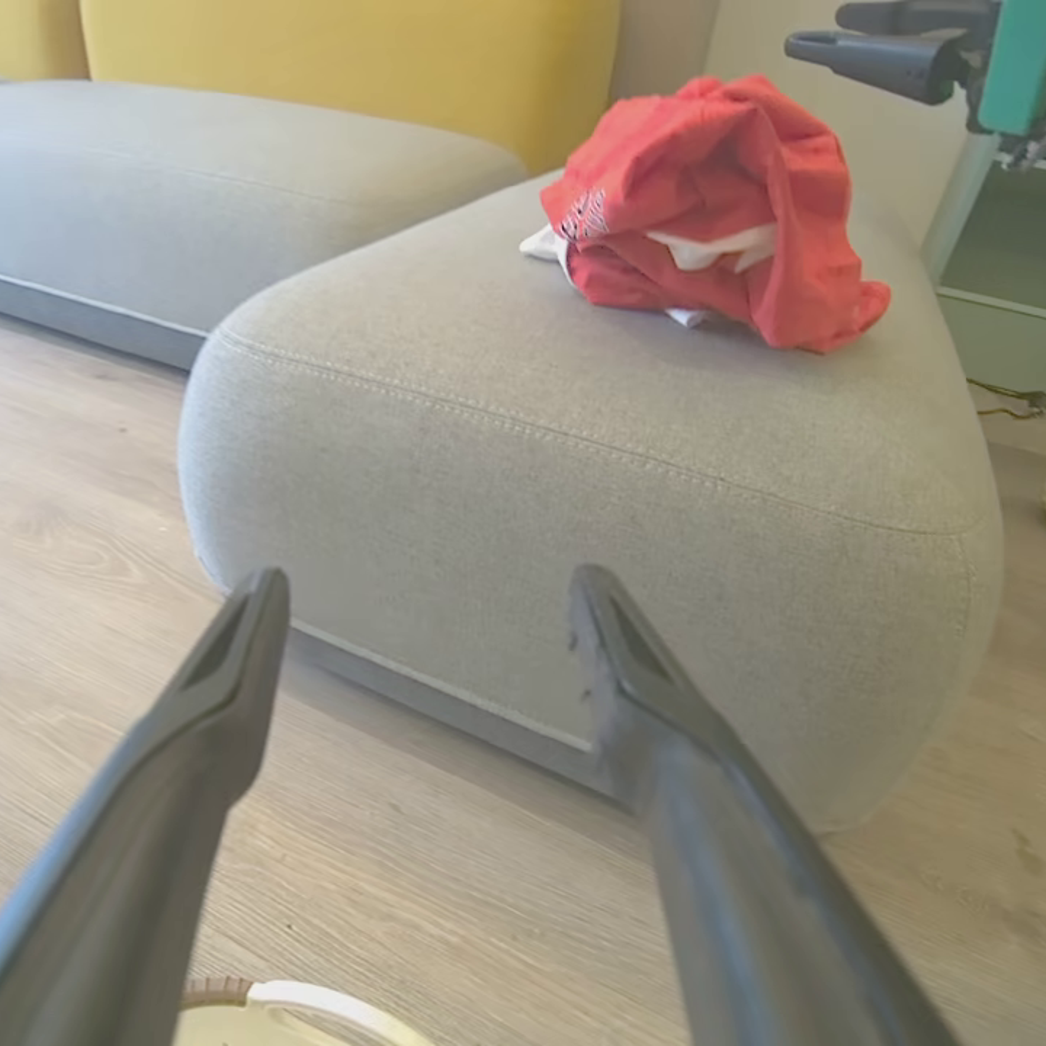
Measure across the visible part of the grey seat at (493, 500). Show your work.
True size ≈ 56.6 cm
Edge pixels: (182, 496), (1000, 508)
Size in the image = sqrt((1000 - 182)^2 + (508 - 496)^2) = 818 px
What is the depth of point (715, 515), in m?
0.409
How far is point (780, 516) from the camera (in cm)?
39.8
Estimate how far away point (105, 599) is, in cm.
77.1
